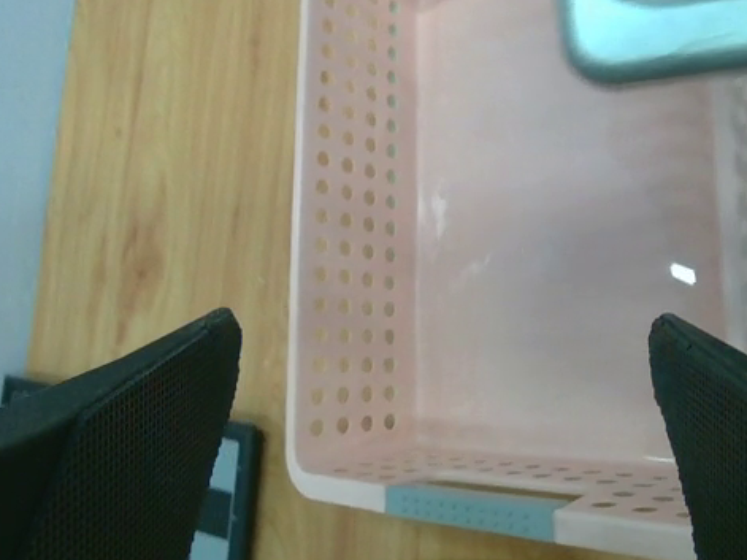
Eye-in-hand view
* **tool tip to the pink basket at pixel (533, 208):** 25.9 cm.
